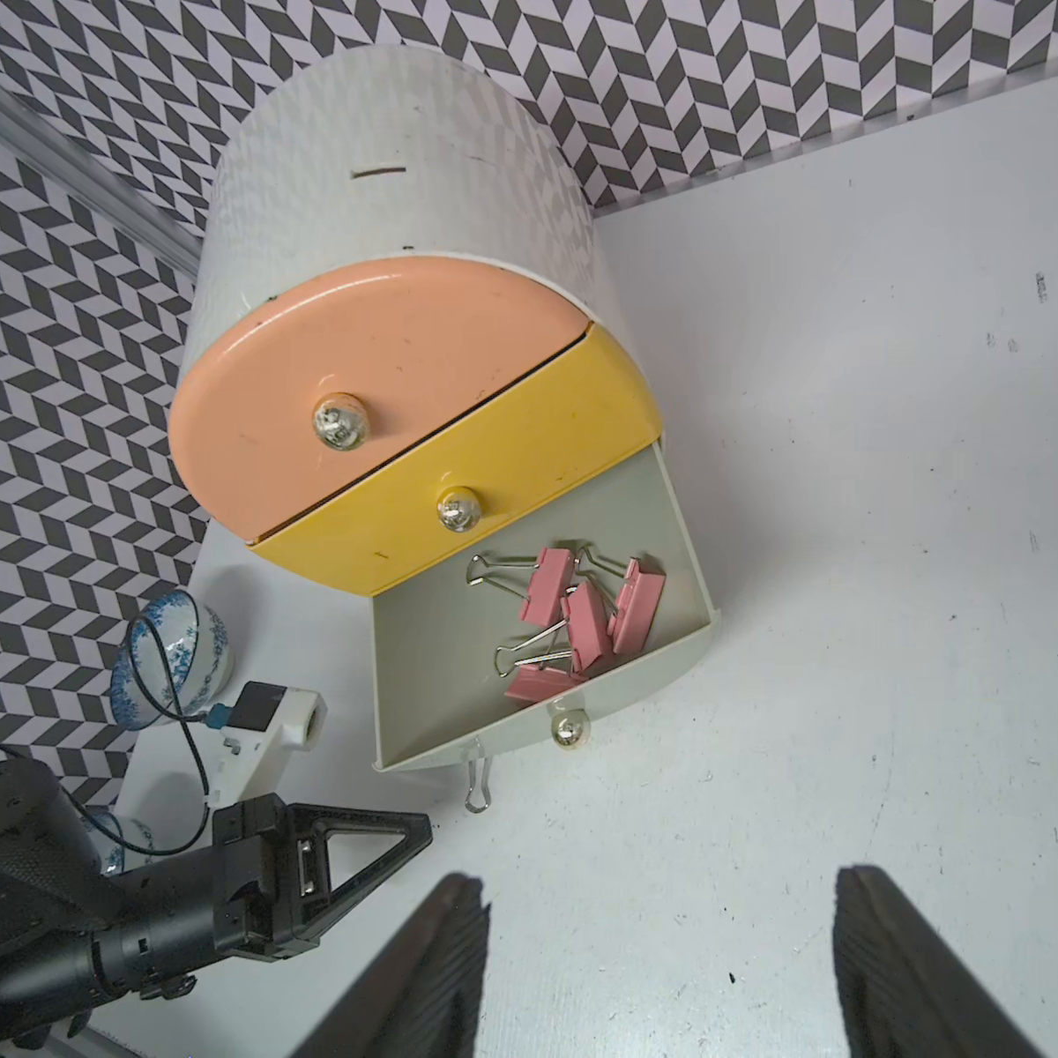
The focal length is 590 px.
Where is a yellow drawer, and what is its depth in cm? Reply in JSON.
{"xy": [569, 420], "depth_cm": 30.1}
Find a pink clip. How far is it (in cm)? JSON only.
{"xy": [539, 611], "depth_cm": 38.5}
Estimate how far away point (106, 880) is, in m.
0.29
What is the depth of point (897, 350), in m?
0.38
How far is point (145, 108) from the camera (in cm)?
56.2
